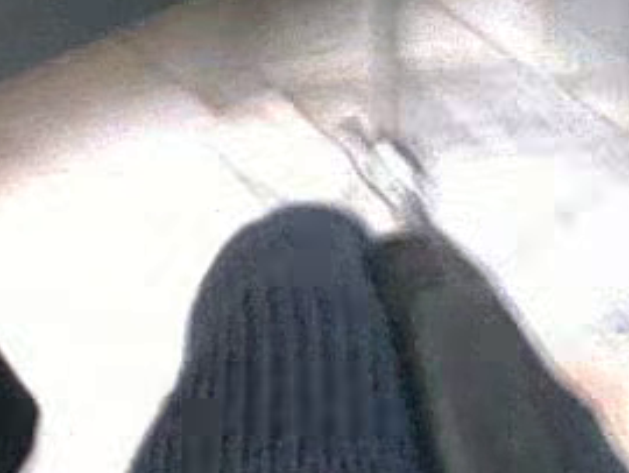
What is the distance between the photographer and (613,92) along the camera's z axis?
1.152 metres

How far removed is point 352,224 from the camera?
0.294 ft

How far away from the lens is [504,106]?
115.9 cm

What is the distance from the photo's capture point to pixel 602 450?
0.265 feet

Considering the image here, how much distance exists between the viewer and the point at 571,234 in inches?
39.60

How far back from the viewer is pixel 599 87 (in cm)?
116.2

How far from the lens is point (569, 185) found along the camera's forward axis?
1.054 m
